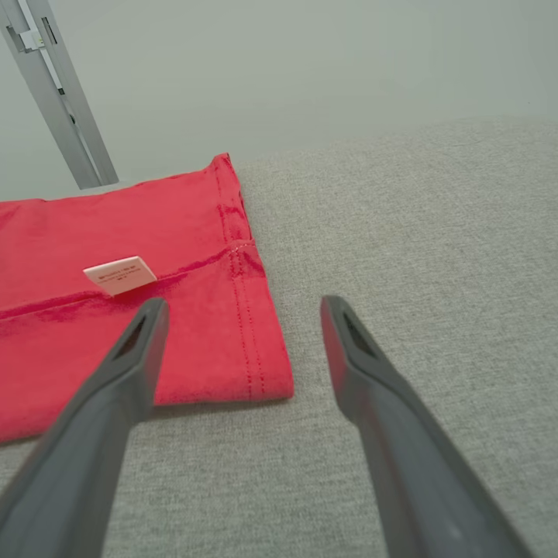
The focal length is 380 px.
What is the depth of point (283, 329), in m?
0.190
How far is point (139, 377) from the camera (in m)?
0.083
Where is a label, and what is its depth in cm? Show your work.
Location: (119, 275)
Edges: (94, 283), (150, 268)
Size in the image = sqrt((150 - 94)**2 + (283 - 268)**2) = 58 px
Real size ~ 2.9 cm
Distance from the camera = focal length * real size / size in the image = 380 * 2.9 / 58 = 19.0 cm
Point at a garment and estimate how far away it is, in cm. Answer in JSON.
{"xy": [5, 309], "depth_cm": 21.9}
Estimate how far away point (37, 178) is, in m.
0.686
